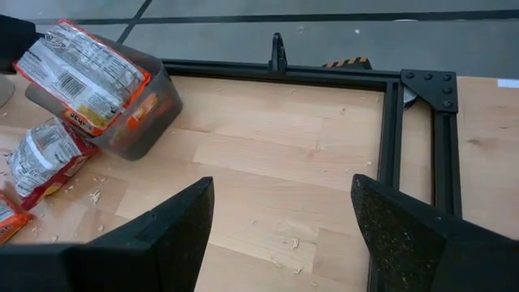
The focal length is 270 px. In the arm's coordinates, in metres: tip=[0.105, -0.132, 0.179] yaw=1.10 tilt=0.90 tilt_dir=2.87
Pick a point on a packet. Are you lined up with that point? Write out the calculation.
Packet: at (53, 152)
Spot straight below the gripper: (313, 253)
Gap right in the image ≈ -0.349 m
Gap up in the image ≈ 0.135 m
Image right, in the arm's axes = (cos(yaw), sin(yaw)) = (cos(1.10), sin(1.10)) = (0.454, 0.891)
Image up, in the arm's axes = (-sin(yaw), cos(yaw)) = (-0.891, 0.454)
Move = gap right * image right + gap up * image up = -0.349 * (0.454, 0.891) + 0.135 * (-0.891, 0.454) = (-0.279, -0.250) m
New position = tip + move = (0.105, -0.132) + (-0.279, -0.250) = (-0.174, -0.382) m
Length of the move = sqrt((-0.279)^2 + (-0.250)^2) = 0.375 m
Lined up (within 0.02 m)? 0.375 >= 0.02, so no
